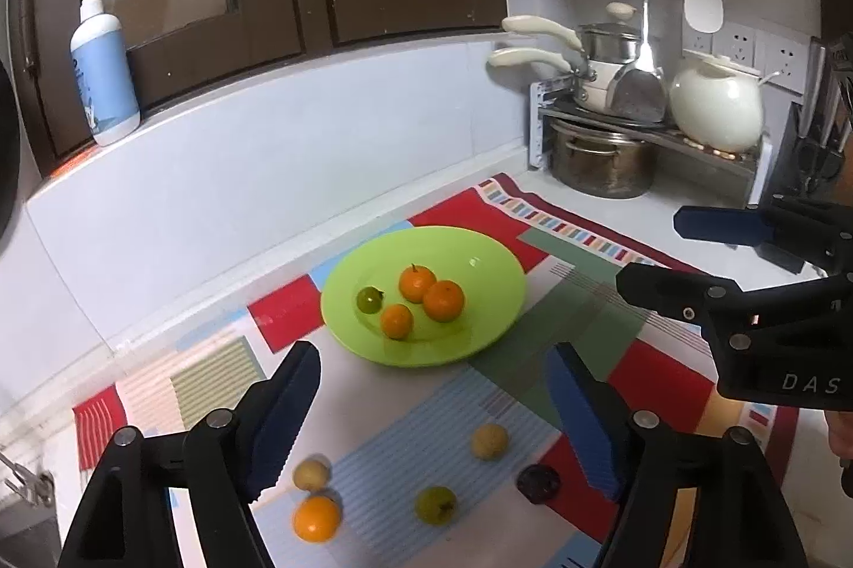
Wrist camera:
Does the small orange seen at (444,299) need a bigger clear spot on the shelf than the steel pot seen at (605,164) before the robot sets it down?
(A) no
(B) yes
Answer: (A)
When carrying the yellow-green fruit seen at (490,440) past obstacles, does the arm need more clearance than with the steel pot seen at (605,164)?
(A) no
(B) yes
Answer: (A)
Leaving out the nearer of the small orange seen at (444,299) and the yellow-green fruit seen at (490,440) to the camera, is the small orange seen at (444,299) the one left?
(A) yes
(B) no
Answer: (A)
